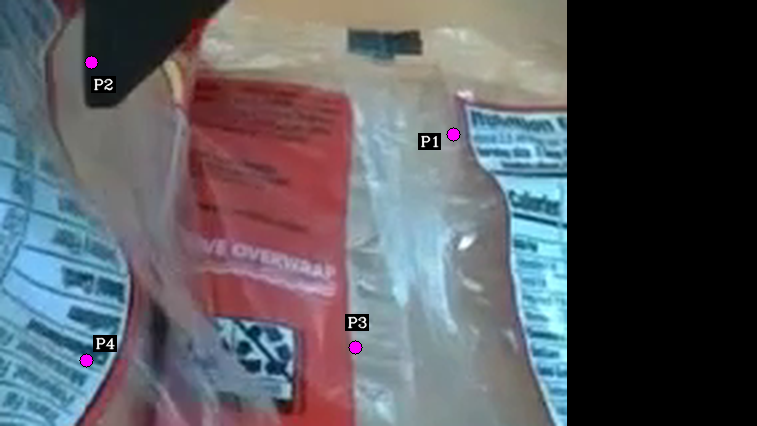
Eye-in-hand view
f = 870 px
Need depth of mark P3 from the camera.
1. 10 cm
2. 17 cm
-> 2
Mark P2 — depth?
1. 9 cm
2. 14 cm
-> 1
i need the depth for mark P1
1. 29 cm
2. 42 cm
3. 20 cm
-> 3
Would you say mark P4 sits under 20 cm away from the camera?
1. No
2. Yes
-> 2
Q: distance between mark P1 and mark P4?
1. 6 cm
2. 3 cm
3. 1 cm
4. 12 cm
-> 4
